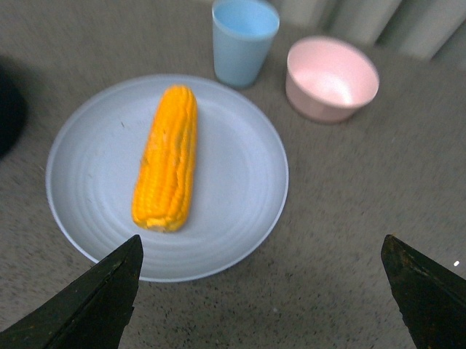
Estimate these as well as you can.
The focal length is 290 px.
Should you shift left or right to be lined up with the corn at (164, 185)?
left
How far ahead of the fingertips is the corn, measured along the gripper's pointing direction in cm? Number only.
12.9
